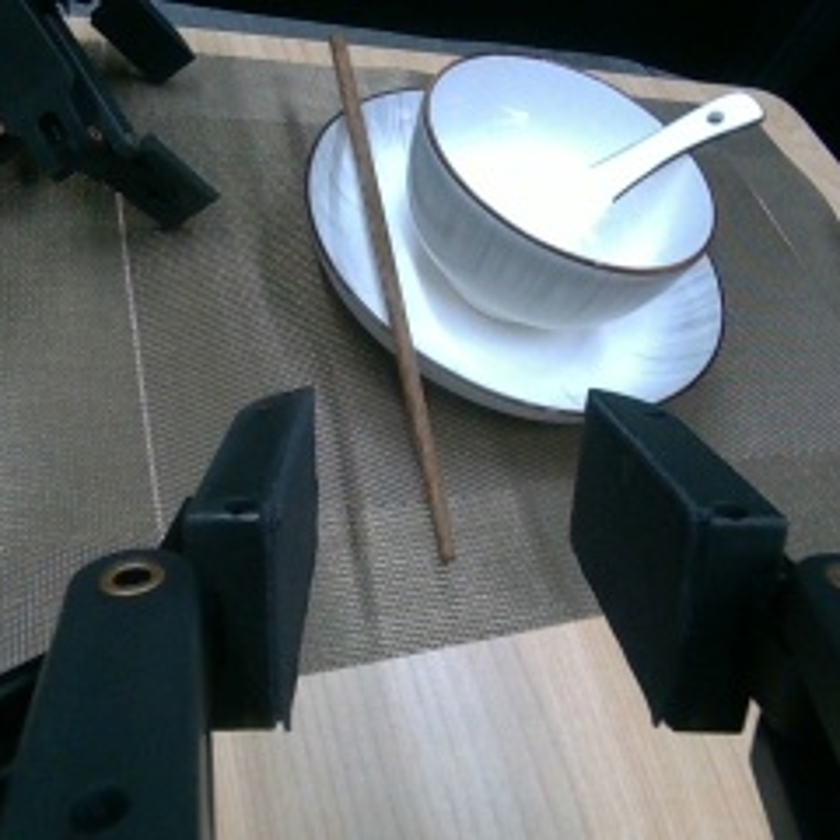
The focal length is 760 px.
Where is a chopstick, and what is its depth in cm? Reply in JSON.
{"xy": [407, 369], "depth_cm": 24.7}
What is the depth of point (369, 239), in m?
0.288
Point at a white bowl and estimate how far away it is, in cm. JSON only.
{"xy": [551, 260], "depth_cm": 24.2}
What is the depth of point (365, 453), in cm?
26.7
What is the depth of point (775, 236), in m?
0.421
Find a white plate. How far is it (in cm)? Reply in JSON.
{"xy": [526, 372], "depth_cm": 29.9}
